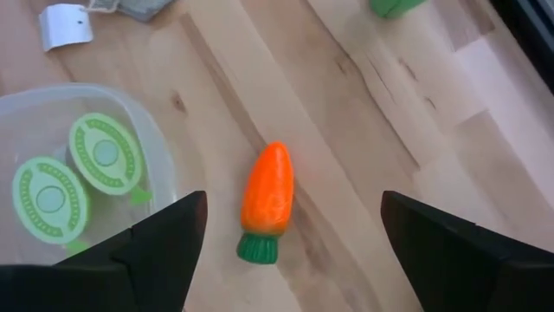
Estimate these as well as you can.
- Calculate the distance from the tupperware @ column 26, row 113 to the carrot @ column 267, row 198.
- 19.3cm
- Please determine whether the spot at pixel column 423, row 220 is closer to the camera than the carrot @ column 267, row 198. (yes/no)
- yes
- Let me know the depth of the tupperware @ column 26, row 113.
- 21.2cm
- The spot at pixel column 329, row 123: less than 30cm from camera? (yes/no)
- yes
